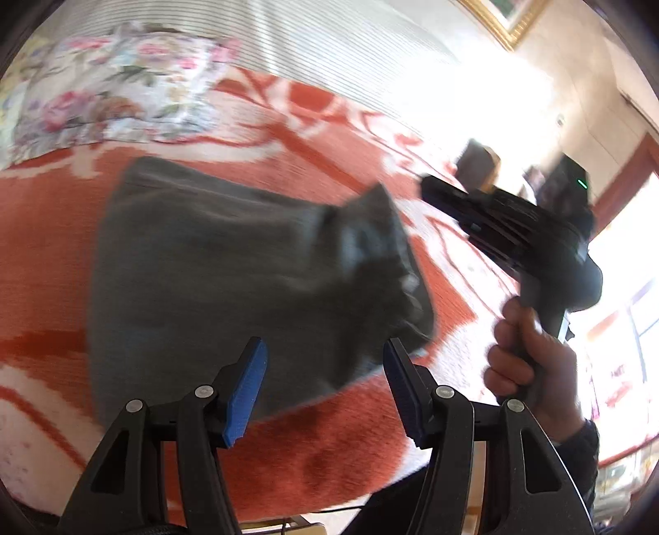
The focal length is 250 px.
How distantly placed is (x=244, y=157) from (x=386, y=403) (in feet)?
1.24

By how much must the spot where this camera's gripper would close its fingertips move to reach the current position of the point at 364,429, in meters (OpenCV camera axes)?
(0.039, 0.113, 0.081)

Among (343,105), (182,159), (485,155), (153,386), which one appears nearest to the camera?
(153,386)

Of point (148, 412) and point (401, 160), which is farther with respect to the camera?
point (401, 160)

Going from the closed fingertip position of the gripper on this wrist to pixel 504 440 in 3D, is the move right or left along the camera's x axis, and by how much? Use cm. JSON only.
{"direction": "right", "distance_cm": 5.4}

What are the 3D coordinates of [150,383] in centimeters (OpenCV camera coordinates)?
(-12.2, 7.4, 13.6)

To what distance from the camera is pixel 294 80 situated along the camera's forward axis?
0.44 metres

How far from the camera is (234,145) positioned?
34.6cm

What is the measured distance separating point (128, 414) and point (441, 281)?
413mm

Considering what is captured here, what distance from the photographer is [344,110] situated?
1.746 ft

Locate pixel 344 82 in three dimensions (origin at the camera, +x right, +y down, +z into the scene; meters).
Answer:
(0.048, -0.466, 0.478)

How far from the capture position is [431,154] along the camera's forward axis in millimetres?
703

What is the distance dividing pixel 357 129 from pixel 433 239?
35.4 cm

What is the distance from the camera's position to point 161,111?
27.0 cm

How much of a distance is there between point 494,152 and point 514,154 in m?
0.41

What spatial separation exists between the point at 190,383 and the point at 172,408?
0.09 m

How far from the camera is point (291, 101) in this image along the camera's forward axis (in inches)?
18.64

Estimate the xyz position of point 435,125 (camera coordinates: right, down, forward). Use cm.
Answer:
(34.9, -47.5, 63.6)

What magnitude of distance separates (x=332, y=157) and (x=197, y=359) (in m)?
0.39

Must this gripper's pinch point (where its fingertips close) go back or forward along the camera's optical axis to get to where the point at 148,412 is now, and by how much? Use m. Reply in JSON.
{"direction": "back", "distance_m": 0.069}

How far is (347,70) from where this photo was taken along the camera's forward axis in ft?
1.48

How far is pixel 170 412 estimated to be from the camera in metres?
0.07

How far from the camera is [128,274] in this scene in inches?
6.19

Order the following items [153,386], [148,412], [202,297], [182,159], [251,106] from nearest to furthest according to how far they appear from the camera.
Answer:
1. [148,412]
2. [153,386]
3. [202,297]
4. [182,159]
5. [251,106]

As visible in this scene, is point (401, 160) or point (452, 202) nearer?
point (452, 202)

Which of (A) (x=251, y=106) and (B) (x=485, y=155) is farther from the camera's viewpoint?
(B) (x=485, y=155)

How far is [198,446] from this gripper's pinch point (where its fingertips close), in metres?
0.09
